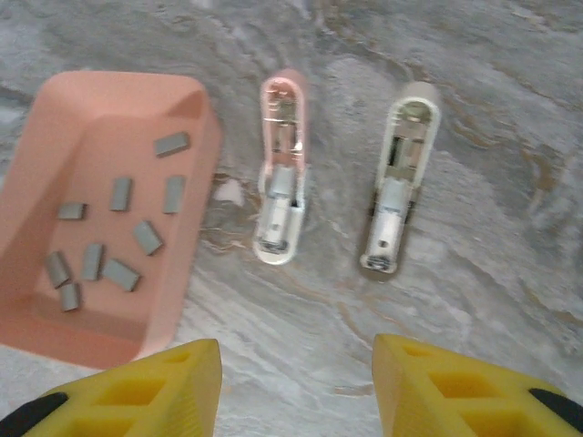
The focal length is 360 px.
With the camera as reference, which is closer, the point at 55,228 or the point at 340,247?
the point at 340,247

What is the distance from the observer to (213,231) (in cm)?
24.4

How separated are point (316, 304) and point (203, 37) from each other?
228 millimetres

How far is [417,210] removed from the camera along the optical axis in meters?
0.22

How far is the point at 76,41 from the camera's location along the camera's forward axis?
1.024 feet

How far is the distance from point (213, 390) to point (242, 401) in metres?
0.14

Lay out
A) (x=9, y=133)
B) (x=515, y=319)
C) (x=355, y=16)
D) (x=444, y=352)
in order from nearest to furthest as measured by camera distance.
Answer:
(x=444, y=352), (x=515, y=319), (x=355, y=16), (x=9, y=133)

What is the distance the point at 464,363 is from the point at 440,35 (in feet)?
0.81

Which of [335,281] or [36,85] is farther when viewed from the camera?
[36,85]

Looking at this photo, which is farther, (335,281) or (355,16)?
(355,16)

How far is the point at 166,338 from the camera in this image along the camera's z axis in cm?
21.7

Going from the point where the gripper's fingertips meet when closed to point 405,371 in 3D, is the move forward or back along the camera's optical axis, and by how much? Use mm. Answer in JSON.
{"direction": "back", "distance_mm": 23}

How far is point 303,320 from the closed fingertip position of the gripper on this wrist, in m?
0.13

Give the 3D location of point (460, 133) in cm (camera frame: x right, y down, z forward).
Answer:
(10.9, -5.5, 22.9)

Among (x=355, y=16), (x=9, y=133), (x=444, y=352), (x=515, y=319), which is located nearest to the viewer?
(x=444, y=352)

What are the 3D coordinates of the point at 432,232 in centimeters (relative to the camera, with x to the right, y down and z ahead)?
(8.5, 0.8, 21.7)

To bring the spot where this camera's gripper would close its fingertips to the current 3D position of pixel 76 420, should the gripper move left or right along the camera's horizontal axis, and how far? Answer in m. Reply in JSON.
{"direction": "left", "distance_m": 0.037}

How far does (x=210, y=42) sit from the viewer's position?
11.19 inches

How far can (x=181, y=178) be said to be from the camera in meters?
0.25

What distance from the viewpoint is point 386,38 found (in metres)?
0.26

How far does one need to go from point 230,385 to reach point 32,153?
20.8 centimetres

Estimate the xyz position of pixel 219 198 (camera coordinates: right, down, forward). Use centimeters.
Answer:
(-5.1, -1.4, 24.9)

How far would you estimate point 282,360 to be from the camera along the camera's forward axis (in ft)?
0.71

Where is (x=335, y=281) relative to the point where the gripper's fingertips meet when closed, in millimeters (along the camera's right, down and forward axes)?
(26, 4, 128)

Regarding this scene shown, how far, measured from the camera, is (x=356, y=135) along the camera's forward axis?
242mm

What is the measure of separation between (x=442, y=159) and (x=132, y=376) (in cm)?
21.3

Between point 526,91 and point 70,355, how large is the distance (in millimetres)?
326
